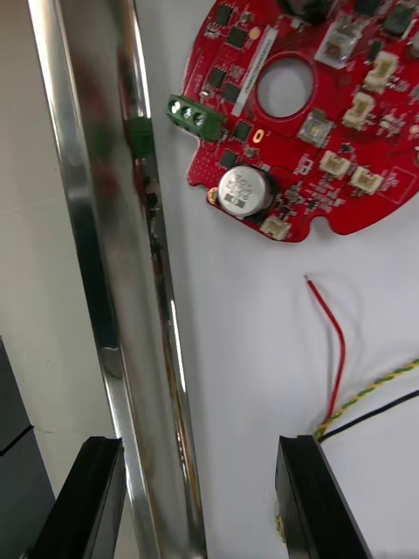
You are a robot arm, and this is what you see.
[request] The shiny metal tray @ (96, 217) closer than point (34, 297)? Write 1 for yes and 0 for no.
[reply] 1
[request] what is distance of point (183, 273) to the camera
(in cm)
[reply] I'd say 14.7 cm.
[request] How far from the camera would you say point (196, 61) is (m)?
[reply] Maybe 0.121 m.
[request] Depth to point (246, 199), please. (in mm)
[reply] Approximately 108 mm.
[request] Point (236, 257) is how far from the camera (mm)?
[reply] I'd estimate 140 mm.
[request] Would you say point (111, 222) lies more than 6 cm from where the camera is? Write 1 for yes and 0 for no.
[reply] 1
